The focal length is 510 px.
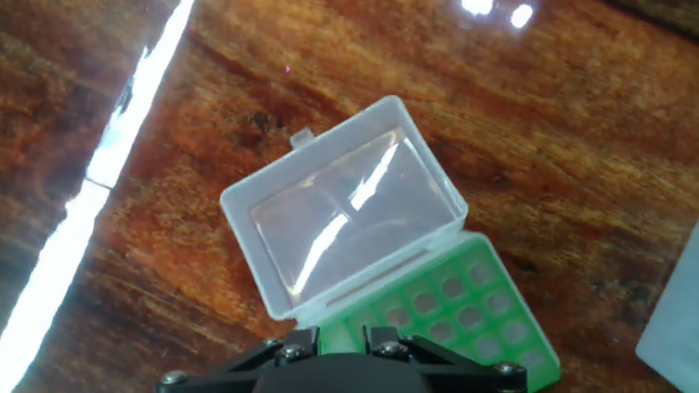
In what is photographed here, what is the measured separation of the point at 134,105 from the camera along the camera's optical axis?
412mm

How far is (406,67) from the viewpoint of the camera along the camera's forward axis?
0.40 m

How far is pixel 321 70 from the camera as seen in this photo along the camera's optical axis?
0.40 meters

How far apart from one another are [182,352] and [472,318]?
0.840 feet

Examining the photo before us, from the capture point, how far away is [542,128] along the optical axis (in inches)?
15.50

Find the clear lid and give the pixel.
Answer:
(342, 216)

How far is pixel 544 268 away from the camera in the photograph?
397 mm

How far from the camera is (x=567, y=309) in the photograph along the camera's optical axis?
1.303ft

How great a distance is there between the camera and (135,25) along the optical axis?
40.9 cm

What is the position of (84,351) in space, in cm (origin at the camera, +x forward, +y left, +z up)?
(42.0, 21.7, -12.7)

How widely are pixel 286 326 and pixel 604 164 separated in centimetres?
27.8

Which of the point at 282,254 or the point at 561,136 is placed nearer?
the point at 282,254

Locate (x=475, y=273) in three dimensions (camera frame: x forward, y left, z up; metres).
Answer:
(0.268, -0.066, -0.040)

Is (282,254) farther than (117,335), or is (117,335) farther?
(117,335)

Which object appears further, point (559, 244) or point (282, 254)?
point (559, 244)

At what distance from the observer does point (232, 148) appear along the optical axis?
0.41m

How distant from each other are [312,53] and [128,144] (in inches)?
6.50

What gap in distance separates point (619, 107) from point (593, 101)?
2.0 cm
